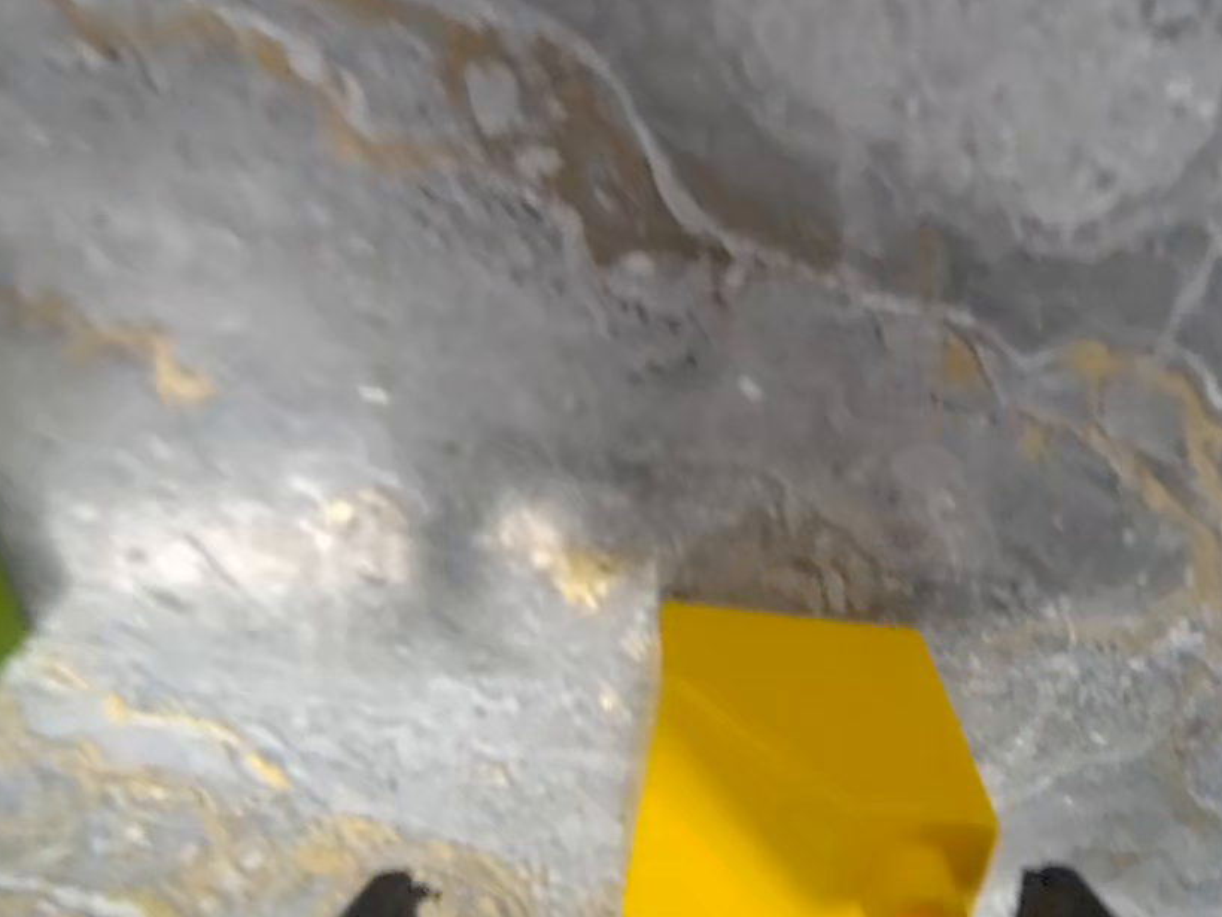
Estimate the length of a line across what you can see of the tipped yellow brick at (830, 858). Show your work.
Actual span ≈ 3.6 cm
Endpoints: (633, 833), (986, 879)
Apparent span = √((986 - 633)² + (879 - 833)²) = 356 px
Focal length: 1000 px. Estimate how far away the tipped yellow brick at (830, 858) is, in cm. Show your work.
Distance = focal length · actual span / apparent span = 1000 · 3.6 / 356 = 10.1 cm
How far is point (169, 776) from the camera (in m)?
0.118
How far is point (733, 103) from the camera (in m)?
0.098
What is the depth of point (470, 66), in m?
0.095
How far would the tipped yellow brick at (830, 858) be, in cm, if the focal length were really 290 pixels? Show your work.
Distance = focal length · actual span / apparent span = 290 · 3.6 / 356 = 2.9 cm
